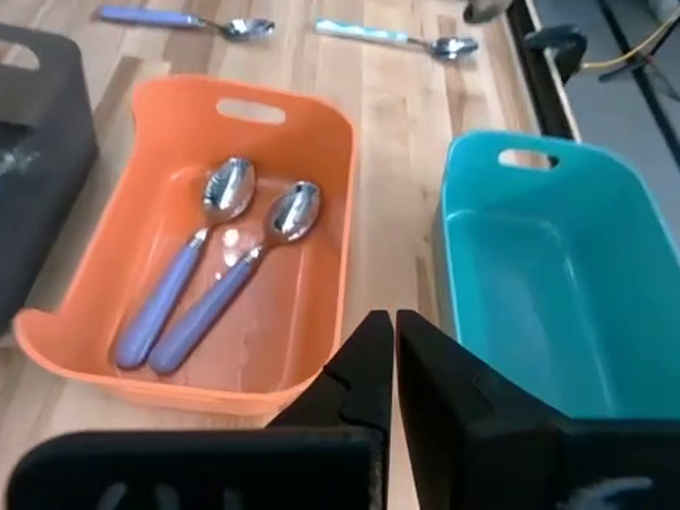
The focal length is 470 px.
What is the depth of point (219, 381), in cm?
27.8
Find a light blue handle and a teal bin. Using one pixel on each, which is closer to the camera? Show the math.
Light blue handle: at (183, 336), depth ≈ 28.3 cm
Teal bin: at (575, 312), depth ≈ 35.2 cm
Compare the depths: 28.3 < 35.2
Closer: light blue handle
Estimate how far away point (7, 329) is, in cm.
27.6
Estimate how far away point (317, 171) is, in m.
0.35
